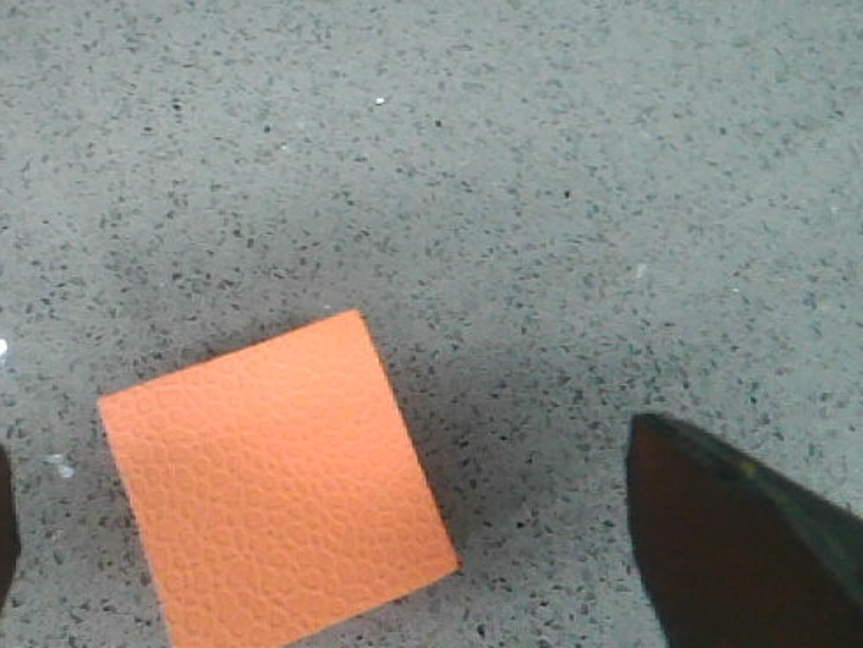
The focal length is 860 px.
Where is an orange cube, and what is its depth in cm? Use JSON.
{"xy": [284, 502], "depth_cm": 17.6}
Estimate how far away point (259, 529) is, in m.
0.174
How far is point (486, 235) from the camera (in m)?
0.263
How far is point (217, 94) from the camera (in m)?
0.273
